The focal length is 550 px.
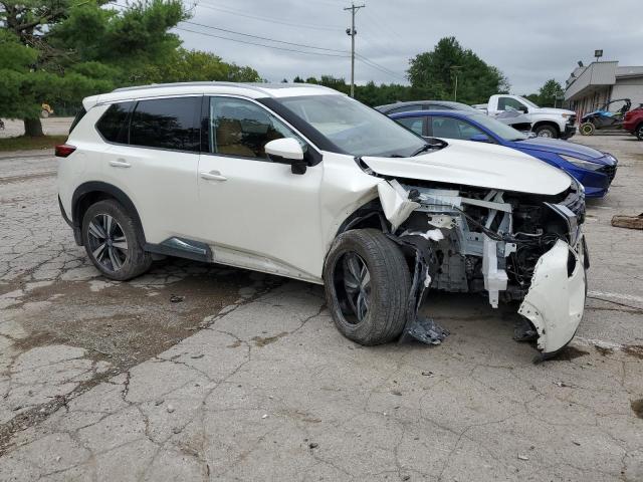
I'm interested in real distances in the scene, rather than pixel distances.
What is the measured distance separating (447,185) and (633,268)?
9.52ft

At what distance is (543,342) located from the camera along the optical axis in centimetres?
327

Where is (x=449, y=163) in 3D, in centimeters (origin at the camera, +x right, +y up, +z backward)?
(89, 54, -385)

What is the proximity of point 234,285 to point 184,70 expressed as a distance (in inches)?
2353

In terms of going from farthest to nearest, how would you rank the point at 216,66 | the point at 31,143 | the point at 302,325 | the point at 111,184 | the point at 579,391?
the point at 216,66, the point at 31,143, the point at 111,184, the point at 302,325, the point at 579,391

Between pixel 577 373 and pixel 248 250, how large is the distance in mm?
2465

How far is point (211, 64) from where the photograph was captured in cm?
6306

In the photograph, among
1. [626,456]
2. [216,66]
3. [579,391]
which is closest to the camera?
[626,456]

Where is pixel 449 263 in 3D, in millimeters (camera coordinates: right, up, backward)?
(853, -151, -3684)

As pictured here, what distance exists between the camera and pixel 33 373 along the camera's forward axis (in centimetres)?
354

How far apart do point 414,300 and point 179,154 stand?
238cm

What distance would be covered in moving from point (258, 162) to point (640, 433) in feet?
9.77

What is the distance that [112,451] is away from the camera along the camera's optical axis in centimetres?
273

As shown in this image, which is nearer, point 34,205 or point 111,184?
point 111,184

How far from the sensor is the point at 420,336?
3.64 m

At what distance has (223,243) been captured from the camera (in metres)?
4.49

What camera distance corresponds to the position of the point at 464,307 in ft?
14.5

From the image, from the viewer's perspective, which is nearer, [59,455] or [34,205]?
[59,455]

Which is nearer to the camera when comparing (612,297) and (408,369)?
(408,369)

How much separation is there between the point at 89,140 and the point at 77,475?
139 inches

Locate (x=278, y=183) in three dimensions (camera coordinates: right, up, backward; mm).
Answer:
(-314, 425, -4066)

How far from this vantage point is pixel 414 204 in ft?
11.4

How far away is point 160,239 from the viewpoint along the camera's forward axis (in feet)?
15.9
